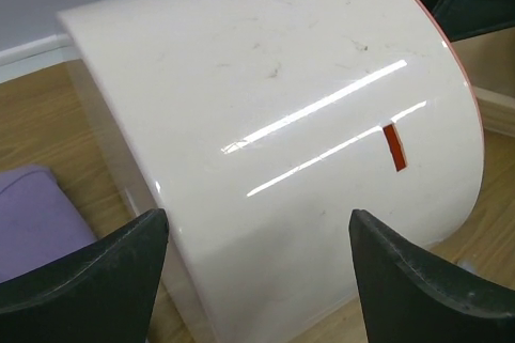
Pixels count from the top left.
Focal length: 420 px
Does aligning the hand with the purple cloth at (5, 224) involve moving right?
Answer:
No.
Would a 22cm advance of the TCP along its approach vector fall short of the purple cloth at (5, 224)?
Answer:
No.
